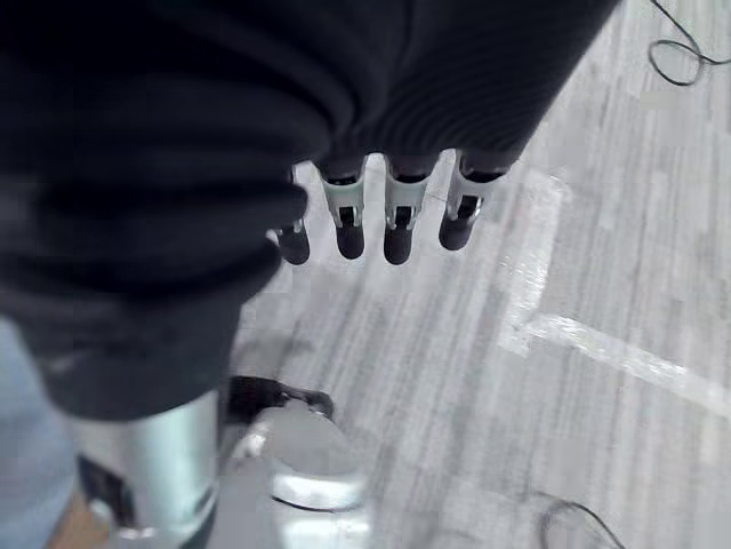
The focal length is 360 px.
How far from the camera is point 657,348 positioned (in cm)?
70.3

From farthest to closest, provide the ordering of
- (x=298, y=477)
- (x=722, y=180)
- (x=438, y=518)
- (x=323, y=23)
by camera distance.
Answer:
(x=722, y=180) → (x=438, y=518) → (x=298, y=477) → (x=323, y=23)

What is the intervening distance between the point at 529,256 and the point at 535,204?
0.398 feet

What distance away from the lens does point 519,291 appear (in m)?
0.71

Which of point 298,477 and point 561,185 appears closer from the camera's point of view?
point 298,477

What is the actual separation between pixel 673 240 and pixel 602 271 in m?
0.19

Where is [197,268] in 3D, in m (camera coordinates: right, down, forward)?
(-0.025, -0.004, 0.061)

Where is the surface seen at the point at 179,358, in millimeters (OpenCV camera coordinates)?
(-33, 13, 73)

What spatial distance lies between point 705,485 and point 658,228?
504 millimetres

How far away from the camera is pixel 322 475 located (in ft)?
0.97

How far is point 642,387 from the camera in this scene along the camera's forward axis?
0.68 metres

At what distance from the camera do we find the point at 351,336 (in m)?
0.67

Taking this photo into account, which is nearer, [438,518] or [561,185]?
[438,518]

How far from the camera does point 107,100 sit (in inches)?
1.80

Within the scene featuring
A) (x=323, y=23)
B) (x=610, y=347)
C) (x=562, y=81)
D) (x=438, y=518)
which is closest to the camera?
(x=323, y=23)

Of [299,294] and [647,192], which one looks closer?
[299,294]

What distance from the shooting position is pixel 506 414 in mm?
653

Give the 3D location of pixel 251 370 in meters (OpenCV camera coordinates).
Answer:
(-0.168, 0.139, 0.645)

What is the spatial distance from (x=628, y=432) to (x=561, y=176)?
0.52m

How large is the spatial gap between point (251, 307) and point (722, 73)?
4.291ft

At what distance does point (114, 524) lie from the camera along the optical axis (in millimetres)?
159

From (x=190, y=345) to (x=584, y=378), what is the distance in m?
0.78

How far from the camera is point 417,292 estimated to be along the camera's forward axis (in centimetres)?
69.9
